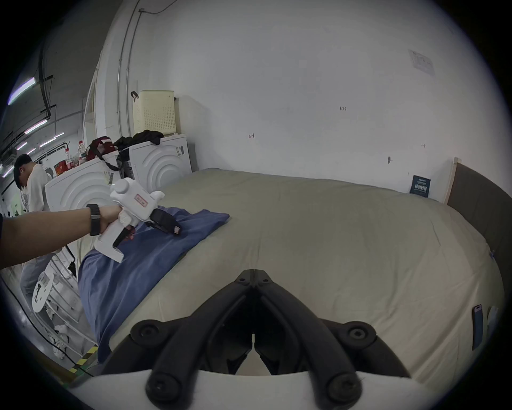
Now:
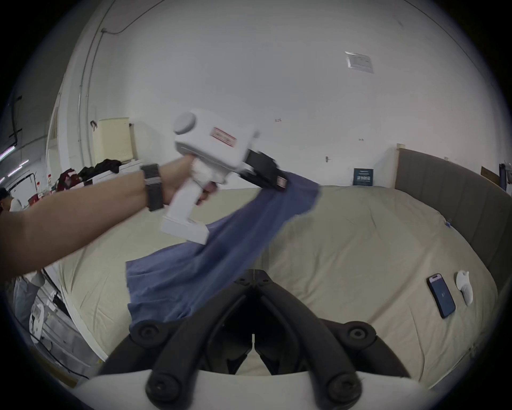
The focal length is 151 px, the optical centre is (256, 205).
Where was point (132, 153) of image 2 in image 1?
[176, 127]
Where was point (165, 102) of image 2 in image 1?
[215, 78]
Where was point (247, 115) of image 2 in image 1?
[308, 99]
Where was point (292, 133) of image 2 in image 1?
[356, 125]
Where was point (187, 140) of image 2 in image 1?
moved
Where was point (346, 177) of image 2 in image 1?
[405, 183]
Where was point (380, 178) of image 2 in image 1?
[435, 190]
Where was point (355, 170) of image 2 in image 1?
[414, 177]
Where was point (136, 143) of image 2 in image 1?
[180, 118]
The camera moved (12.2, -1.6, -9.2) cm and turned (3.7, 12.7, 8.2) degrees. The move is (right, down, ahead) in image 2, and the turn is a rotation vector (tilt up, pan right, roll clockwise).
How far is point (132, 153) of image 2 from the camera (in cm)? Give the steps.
Match in image 1: (176, 127)
Lens distortion: too large to triangulate
Estimated depth ≈ 116.4 cm
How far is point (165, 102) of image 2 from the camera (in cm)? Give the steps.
Match in image 1: (215, 78)
Lens distortion: too large to triangulate
Estimated depth ≈ 98.6 cm
